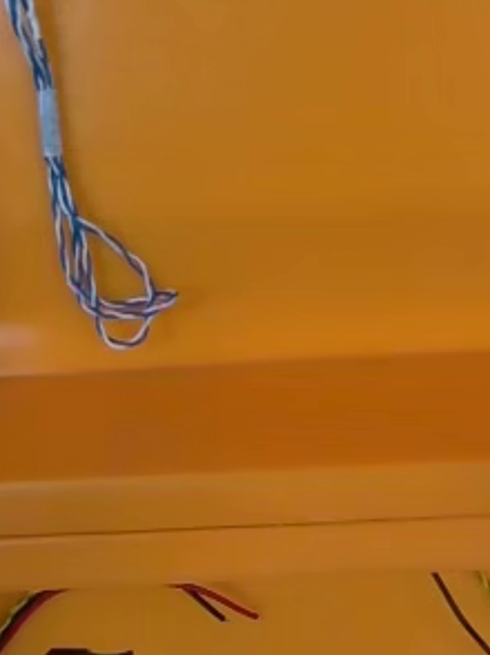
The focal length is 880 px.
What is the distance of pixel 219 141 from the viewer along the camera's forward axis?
0.26 metres

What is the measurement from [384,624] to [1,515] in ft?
0.46

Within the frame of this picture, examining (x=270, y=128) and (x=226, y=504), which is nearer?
(x=226, y=504)

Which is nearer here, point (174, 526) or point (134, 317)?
point (174, 526)

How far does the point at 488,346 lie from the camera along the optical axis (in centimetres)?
26.9

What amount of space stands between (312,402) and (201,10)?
0.382ft

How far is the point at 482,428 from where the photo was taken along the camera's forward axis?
23.0 cm

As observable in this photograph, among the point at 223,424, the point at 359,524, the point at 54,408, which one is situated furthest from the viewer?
the point at 54,408

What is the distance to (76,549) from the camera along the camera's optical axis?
0.768 feet

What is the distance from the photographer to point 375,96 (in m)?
0.25

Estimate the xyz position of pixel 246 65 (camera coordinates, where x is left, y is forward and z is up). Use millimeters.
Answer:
(0, 250, 76)

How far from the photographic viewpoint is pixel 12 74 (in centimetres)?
26.0

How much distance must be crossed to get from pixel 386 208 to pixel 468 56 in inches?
1.97

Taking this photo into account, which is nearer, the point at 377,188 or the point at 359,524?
the point at 359,524

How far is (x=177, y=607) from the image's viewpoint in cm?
31.2

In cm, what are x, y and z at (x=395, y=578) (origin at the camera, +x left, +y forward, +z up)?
(-5.1, 29.9, -8.4)

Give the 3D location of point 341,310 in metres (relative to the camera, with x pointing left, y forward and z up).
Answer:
(-0.030, 0.271, 0.005)

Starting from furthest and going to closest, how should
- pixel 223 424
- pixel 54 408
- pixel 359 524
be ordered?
1. pixel 54 408
2. pixel 223 424
3. pixel 359 524

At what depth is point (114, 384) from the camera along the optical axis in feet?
0.92

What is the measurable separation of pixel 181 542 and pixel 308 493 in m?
0.04

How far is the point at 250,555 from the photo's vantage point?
0.752 feet

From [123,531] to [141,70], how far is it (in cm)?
12.8

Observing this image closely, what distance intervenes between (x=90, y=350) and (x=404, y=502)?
11.5 centimetres
